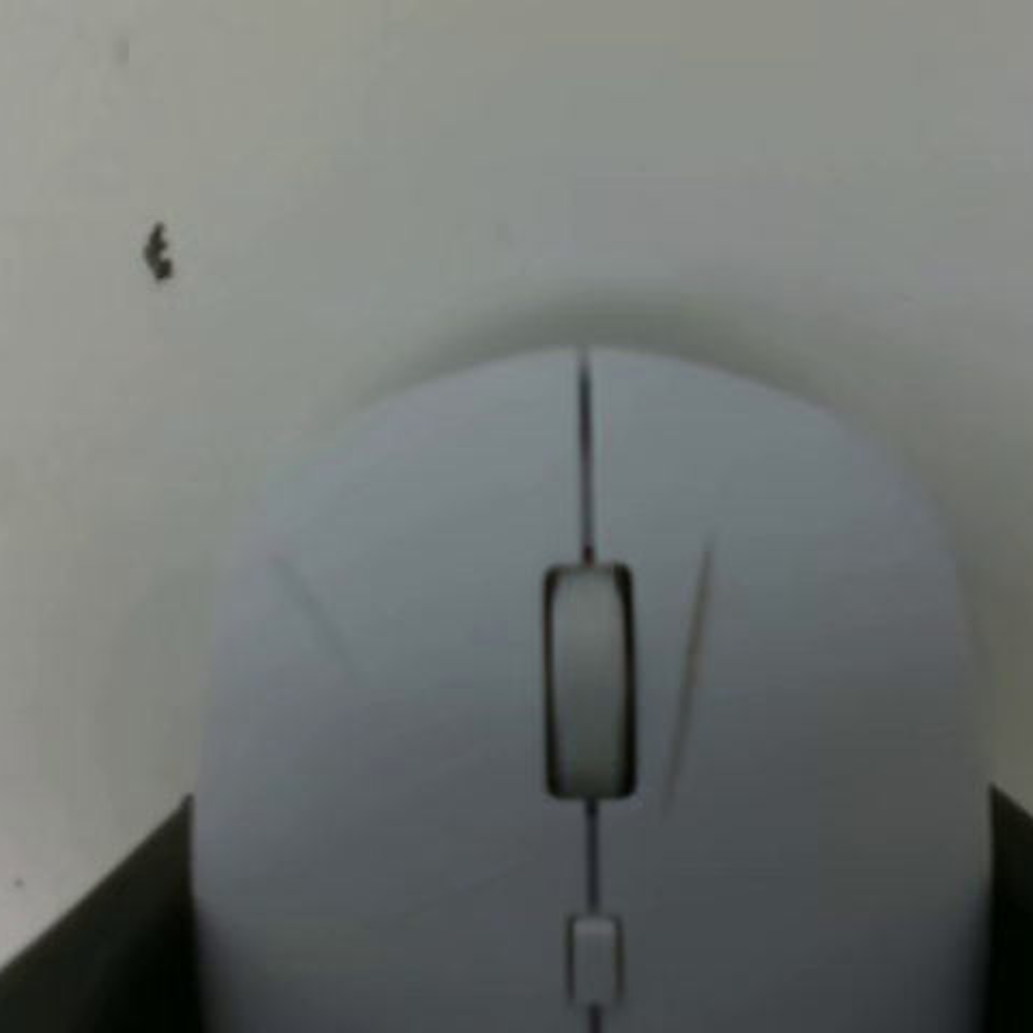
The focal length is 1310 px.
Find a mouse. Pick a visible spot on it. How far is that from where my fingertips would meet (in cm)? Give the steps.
Where the fingertips would meet: pixel (574, 845), depth ≈ 12.0 cm
Mouse: pixel (592, 700), depth ≈ 9.4 cm
Ahead = object depth − fingertip depth = 9.4 − 12.0 = -2.6 cm
Right of the fingertips ≈ 0.1 cm
Down from the fingertips ≈ -1.7 cm
Distance = √(ahead² + right² + down²) = √((-2.6)² + 0.1² + (-1.7)²) = 3.1 cm
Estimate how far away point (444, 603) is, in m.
0.095
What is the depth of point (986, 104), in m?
0.109
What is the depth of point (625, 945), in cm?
9.3
